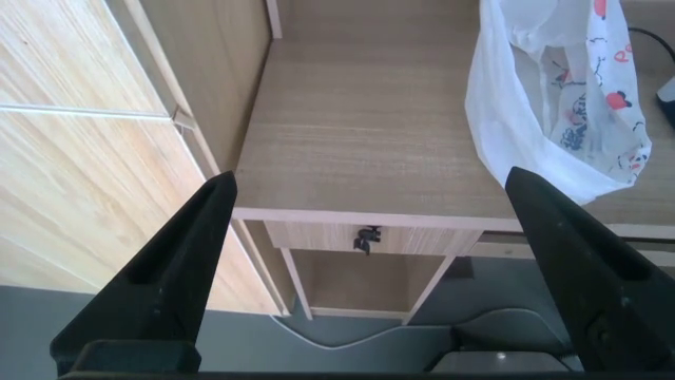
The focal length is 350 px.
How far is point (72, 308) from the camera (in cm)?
107.1
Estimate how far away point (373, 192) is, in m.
0.419
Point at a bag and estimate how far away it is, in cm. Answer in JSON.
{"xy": [548, 95], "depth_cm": 50.6}
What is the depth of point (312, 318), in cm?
101.7
